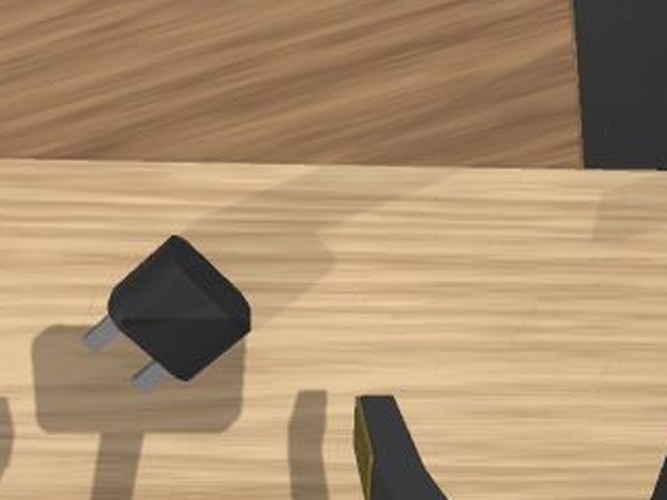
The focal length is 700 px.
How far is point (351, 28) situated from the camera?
20.6 centimetres

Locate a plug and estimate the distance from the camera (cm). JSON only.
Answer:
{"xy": [174, 313], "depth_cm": 20.5}

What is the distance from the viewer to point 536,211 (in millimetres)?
235

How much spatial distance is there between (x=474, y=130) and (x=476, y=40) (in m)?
0.03

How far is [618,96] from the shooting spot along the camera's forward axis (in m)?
1.17

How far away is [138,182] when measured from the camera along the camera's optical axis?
21.3 centimetres

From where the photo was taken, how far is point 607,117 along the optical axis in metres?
1.18

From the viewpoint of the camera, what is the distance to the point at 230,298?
0.22 m

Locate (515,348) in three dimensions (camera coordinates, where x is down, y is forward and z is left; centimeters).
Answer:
(3.5, 25.5, -6.4)

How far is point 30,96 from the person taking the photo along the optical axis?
0.20m

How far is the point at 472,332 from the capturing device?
250 mm

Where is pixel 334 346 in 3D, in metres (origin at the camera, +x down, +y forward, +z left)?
(0.034, 0.246, 0.000)
